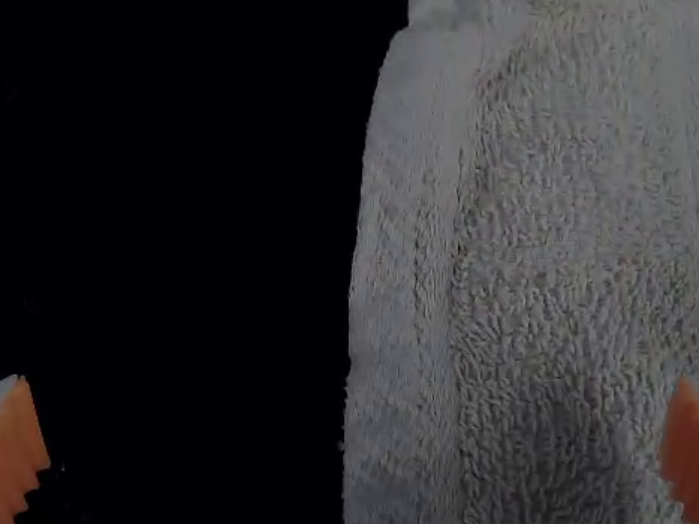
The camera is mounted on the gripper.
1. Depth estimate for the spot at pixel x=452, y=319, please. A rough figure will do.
14cm
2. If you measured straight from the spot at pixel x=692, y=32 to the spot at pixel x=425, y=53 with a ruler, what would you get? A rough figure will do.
6cm
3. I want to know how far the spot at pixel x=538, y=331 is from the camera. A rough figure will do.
14cm
